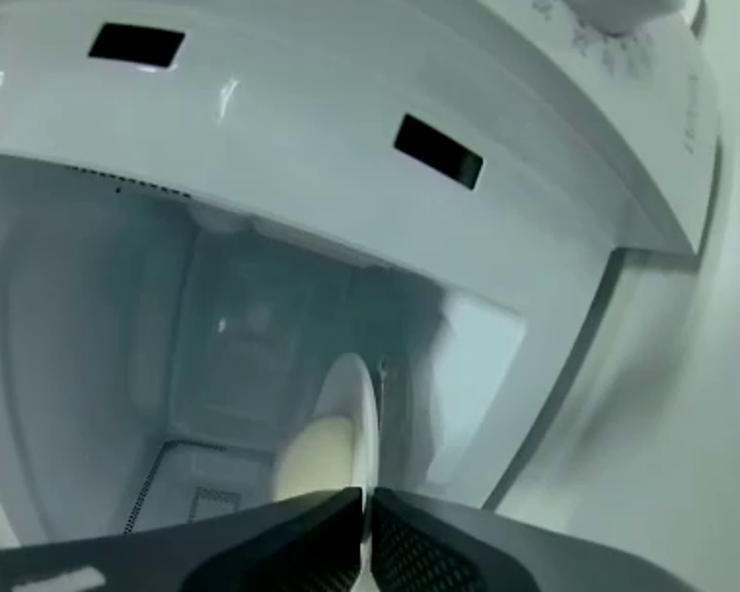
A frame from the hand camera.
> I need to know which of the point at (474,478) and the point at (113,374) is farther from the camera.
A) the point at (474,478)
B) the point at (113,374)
B
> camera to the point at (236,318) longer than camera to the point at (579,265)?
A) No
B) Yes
B
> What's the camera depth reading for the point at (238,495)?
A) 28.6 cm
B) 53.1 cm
A
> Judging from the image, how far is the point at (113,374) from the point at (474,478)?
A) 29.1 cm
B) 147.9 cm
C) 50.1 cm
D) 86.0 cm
A
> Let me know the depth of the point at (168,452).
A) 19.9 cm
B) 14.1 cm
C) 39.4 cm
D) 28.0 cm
D
